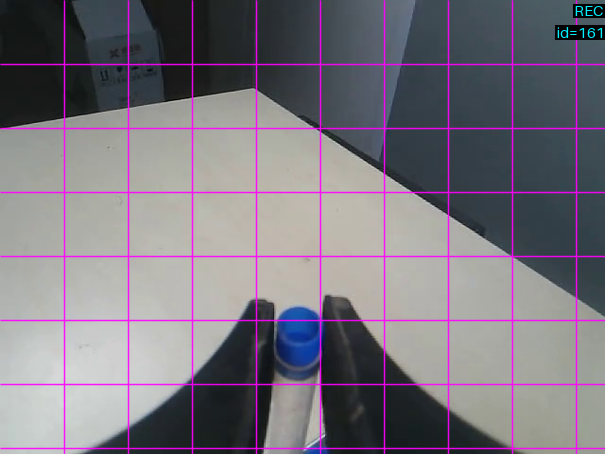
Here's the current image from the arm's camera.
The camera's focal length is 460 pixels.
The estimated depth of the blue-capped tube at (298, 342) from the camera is 0.115 m.
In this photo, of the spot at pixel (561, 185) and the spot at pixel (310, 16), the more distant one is the spot at pixel (310, 16).
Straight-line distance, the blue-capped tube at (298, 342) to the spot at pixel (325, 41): 1.109 m.
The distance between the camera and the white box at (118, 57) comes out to 1.282 m.
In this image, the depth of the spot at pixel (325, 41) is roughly 1.133 m.
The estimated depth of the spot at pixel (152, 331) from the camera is 0.369 m.
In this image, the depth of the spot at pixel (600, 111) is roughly 0.668 m.
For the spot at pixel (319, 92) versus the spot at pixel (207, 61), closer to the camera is the spot at pixel (319, 92).
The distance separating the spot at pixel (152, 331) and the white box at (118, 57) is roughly 1.112 m.
